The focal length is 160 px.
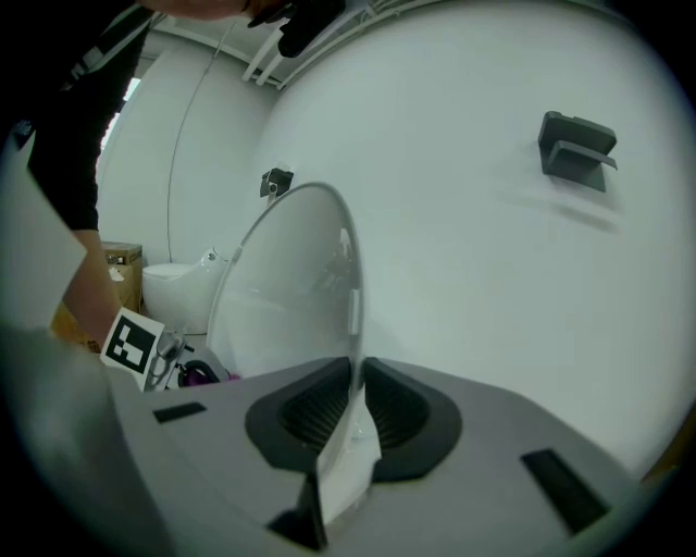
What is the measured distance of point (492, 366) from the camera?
253 millimetres

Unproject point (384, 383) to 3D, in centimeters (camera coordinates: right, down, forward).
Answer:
(1.8, 5.9, 8.2)

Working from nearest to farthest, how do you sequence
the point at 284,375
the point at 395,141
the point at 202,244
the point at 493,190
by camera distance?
the point at 284,375
the point at 493,190
the point at 395,141
the point at 202,244

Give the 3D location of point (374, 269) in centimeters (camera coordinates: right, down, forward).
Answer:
(6.1, -2.5, 44.0)

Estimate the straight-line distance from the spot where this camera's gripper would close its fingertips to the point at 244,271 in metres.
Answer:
0.25

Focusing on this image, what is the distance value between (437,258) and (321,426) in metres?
0.36

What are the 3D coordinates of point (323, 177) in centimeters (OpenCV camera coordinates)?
(-11.5, -40.5, 59.1)

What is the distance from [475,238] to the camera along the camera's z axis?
289 millimetres

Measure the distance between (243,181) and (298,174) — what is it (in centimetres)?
117.4

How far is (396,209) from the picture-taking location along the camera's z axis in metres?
0.40

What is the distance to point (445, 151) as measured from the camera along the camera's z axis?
31.7 cm

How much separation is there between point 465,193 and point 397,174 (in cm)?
19.2

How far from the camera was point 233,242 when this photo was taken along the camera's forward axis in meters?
1.28

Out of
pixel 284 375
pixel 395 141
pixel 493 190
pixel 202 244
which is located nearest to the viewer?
pixel 284 375

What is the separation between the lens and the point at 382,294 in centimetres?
42.3

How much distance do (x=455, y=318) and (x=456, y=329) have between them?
0.079 ft

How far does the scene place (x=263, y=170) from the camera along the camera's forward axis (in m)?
1.01

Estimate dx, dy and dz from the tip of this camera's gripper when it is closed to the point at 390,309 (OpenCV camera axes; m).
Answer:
(0.106, 0.026, 0.298)

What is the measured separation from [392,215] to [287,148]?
905 mm

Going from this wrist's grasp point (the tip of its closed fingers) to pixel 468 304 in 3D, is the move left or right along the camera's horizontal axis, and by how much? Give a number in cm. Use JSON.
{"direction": "right", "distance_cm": 24.8}

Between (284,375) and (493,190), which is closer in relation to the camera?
(284,375)

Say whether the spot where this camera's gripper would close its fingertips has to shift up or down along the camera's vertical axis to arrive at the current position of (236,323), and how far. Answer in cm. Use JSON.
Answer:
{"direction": "down", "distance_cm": 2.7}

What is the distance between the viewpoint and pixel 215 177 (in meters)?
1.17

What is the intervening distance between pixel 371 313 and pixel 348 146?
604 millimetres

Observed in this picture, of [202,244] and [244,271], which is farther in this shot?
[202,244]

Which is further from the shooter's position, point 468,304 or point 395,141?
point 395,141

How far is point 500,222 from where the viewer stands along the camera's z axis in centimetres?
25.5
